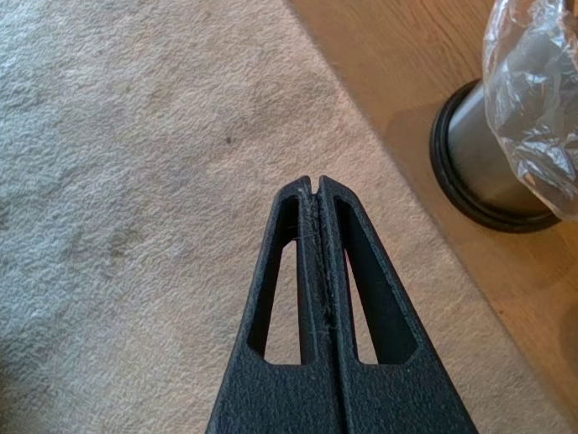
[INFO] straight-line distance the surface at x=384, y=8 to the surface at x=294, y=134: 259 mm
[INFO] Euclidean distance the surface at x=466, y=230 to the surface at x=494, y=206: 48 mm
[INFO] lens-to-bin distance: 699 mm
